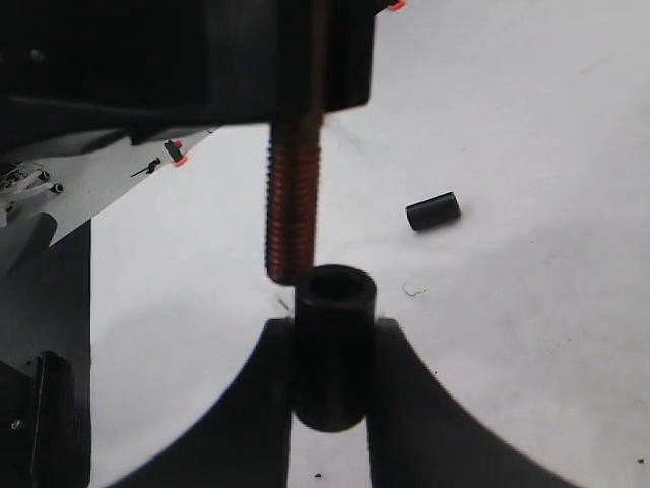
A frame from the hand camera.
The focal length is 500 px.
Are the camera and the point at <242, 20> more than 13 centimetres apart? Write 1 for yes and 0 for no. -> 0
how far away is the point at <151, 429> from the point at <242, 20>
I need it in cm. -> 33.8
Farther one, the point at <440, 181> or the point at <141, 151>? -> point at <141, 151>
how far away is the point at <163, 443> from the camera in this shot
I need it in cm. -> 32.5
Which is further off, the point at <151, 429> or the point at <424, 338>? -> point at <151, 429>
Where along the depth axis is the point at <295, 37>, counting from the camera, in cm? -> 6.4
Any idea how far the point at <141, 151> is from the point at <295, 37>, in cm? -> 290.6
